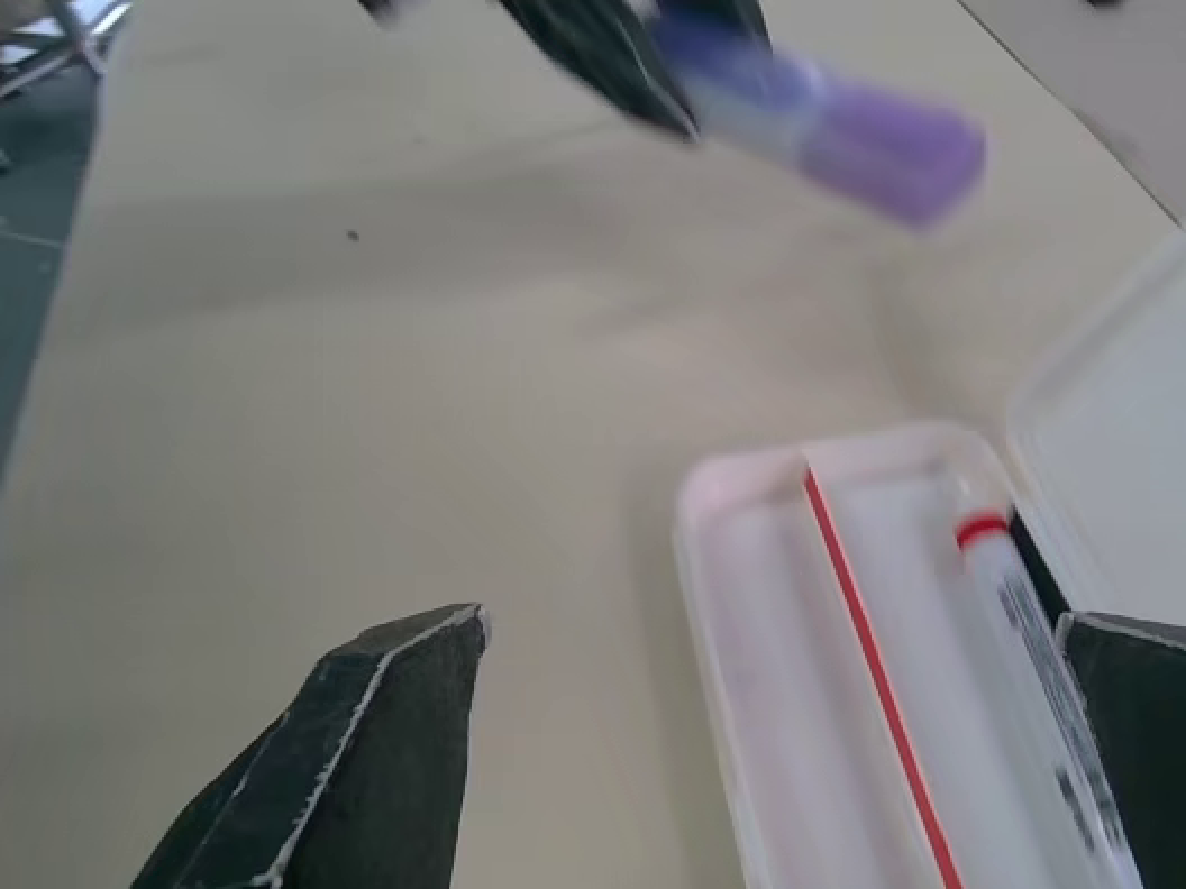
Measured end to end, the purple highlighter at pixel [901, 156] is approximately 9 cm.
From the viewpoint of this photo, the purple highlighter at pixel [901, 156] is 21 cm away.
